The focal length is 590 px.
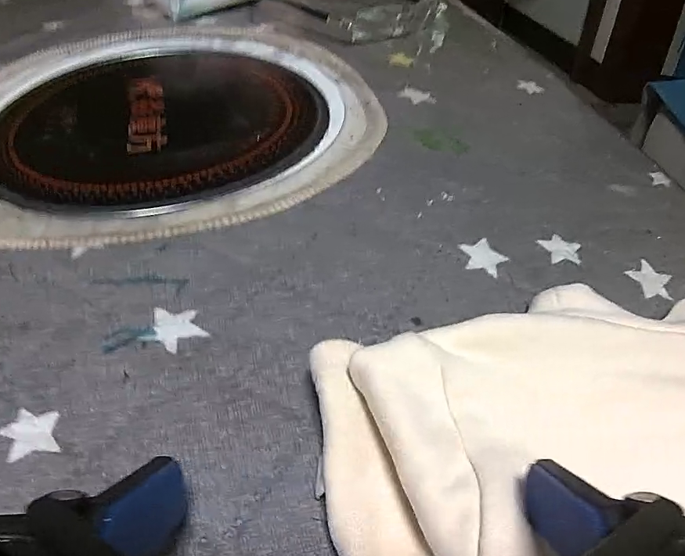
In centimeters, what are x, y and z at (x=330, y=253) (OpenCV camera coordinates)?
(-0.5, -1.1, 25.8)

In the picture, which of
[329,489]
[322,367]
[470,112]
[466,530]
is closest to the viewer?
[466,530]

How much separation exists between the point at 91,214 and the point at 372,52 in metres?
0.283

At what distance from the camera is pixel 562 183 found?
32.9 cm

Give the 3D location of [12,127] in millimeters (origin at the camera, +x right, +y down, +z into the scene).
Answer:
(-220, -105, 338)

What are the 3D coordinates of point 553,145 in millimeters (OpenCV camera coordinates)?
(141, -90, 366)

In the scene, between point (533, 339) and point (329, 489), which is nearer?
point (329, 489)

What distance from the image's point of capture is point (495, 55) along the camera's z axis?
491mm

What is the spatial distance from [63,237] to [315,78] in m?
0.228

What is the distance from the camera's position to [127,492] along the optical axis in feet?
0.373

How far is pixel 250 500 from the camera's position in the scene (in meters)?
0.167

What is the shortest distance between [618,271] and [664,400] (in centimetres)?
10.5

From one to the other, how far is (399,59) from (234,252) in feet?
0.903

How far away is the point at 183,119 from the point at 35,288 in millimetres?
167

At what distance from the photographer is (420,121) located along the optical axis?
366 mm

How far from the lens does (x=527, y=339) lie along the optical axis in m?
0.192

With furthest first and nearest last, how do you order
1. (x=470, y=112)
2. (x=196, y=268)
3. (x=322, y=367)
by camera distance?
(x=470, y=112)
(x=196, y=268)
(x=322, y=367)

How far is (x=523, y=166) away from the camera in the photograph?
1.112ft

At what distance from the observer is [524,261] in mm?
268

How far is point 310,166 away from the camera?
1.032 ft

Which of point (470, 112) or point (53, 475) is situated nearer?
point (53, 475)

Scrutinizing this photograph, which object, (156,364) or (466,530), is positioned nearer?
(466,530)

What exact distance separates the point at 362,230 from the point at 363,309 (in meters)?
0.053
